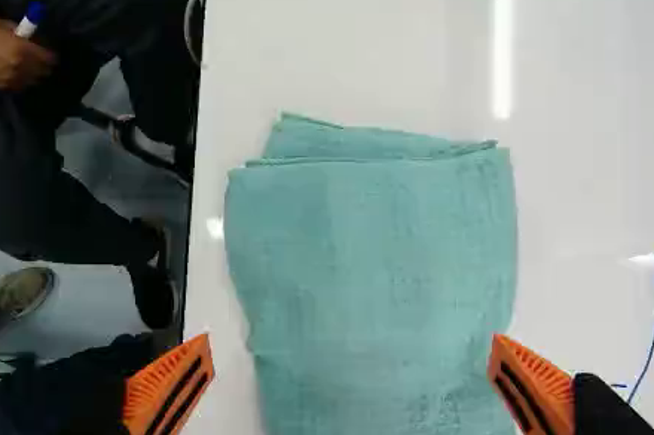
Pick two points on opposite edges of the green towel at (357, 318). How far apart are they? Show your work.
Physical size ≈ 16.8 cm
Edges: (247, 318), (509, 318)
Size in the image = 509 - 247 = 262 px
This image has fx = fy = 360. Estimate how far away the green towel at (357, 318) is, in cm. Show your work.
Distance from the camera = focal length × physical size / size in the image = 360 × 16.8 / 262 = 23.1 cm
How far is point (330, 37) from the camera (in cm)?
25.5
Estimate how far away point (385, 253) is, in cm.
22.7
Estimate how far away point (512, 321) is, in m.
0.245
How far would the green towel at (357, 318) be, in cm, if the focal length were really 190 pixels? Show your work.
Distance from the camera = focal length × physical size / size in the image = 190 × 16.8 / 262 = 12.2 cm
